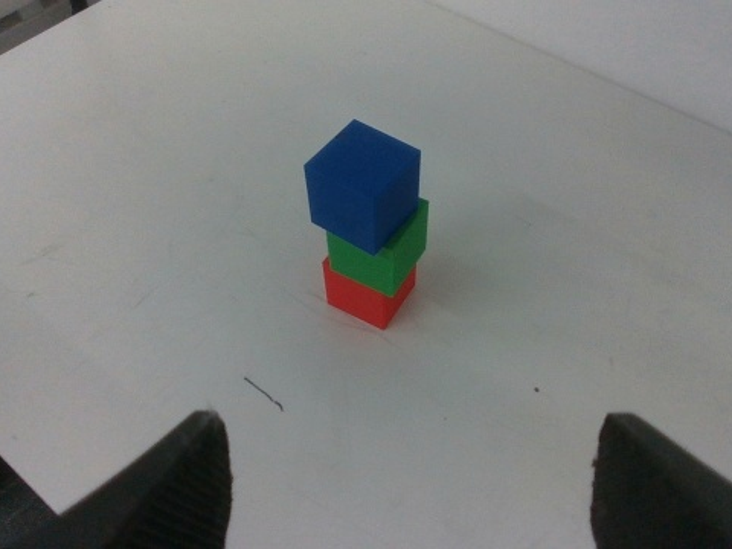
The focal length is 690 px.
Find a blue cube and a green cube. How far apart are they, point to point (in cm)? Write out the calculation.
Blue cube: pixel (365, 168), depth: about 40.3 cm
Green cube: pixel (382, 269), depth: about 44.9 cm
Offset in the image plane: about 5.9 cm
Depth offset = 44.9 - 40.3 = 4.6 cm
Straight-line distance = sqrt(offset in the image plane^2 + depth offset^2) = sqrt(5.9^2 + 4.6^2) = 7.5 cm
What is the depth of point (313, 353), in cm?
49.7
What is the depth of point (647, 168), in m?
0.609
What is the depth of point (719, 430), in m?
0.459
